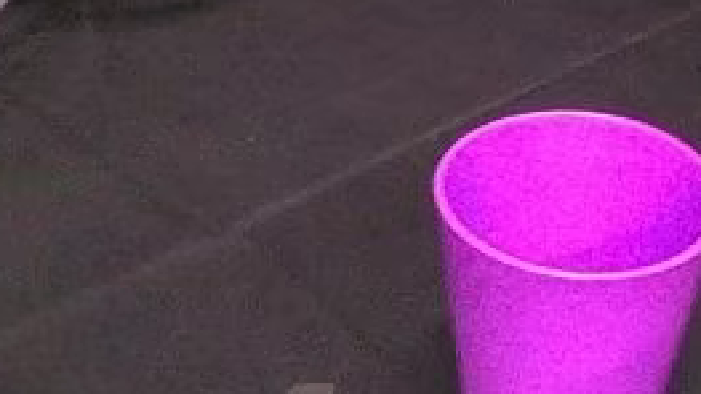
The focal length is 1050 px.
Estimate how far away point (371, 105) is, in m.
0.42
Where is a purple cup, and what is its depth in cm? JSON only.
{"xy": [579, 214], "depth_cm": 27.1}
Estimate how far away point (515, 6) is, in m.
0.50
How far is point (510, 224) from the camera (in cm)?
26.9
